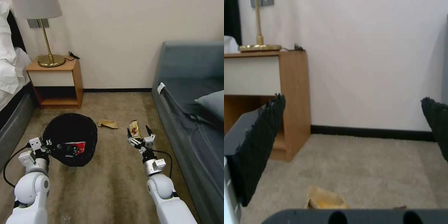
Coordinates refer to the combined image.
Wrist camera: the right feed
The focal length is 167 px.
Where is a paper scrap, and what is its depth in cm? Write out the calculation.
Pixel: (324, 198)
Edges: (307, 196), (343, 199)
Apparent span = sqrt((343 - 307)^2 + (199 - 196)^2) = 36 px
Physical span ≈ 13.7 cm
Distance from the camera = focal length * physical span / apparent span = 167 * 13.7 / 36 = 63.6 cm
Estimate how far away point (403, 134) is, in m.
1.06
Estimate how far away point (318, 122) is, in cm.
117.9
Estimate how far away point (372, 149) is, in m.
0.98
